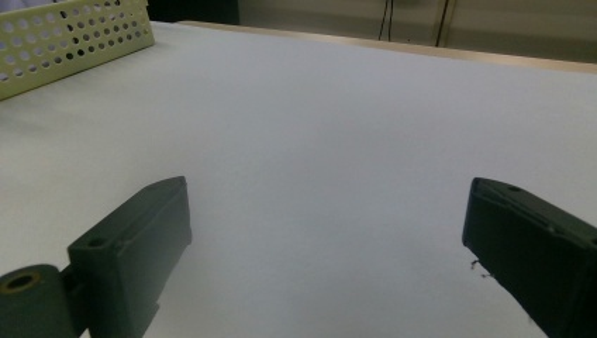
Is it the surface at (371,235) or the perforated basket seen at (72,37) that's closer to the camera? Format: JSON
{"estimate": "surface at (371,235)"}

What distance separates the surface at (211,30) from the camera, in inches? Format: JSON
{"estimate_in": 20.5}

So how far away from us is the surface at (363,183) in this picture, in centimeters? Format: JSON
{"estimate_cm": 21.2}

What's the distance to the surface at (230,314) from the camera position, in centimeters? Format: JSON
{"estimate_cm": 14.8}

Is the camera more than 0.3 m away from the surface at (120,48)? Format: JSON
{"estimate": true}

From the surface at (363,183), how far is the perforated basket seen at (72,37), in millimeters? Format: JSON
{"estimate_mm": 411}

